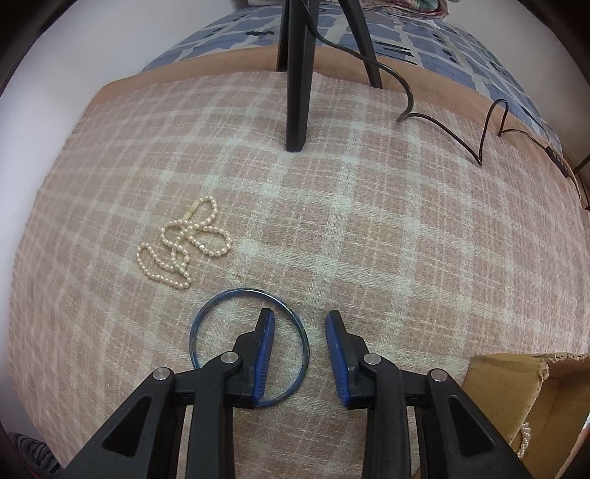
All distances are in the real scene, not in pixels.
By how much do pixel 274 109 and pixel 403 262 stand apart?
154mm

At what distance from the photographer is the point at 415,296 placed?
4.35 inches

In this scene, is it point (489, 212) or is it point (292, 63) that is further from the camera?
point (489, 212)

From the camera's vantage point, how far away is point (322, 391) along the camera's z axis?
0.327 feet

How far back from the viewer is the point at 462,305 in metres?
0.106

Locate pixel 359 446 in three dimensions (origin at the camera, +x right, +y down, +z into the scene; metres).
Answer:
(0.034, 0.104, 0.088)

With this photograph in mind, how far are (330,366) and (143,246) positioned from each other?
14.1 cm

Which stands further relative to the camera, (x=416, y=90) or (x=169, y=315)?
(x=416, y=90)

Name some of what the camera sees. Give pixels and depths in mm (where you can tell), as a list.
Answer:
- bangle (195, 331)
- black tripod leg (297, 92): 110 mm
- pearl necklace (184, 243)
- blanket (405, 240): 120 mm
- black cable (442, 125)
- cardboard box (516, 390)

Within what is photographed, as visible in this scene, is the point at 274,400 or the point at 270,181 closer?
the point at 274,400

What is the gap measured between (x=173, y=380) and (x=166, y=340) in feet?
0.200

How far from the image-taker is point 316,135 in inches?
5.80

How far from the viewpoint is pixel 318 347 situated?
107 mm

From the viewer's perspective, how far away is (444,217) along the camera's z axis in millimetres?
122

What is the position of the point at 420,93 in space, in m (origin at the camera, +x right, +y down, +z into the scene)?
(0.124, -0.164, 0.160)

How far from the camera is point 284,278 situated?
0.119 meters

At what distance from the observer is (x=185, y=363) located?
10.8cm

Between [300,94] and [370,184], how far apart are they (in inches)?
2.82
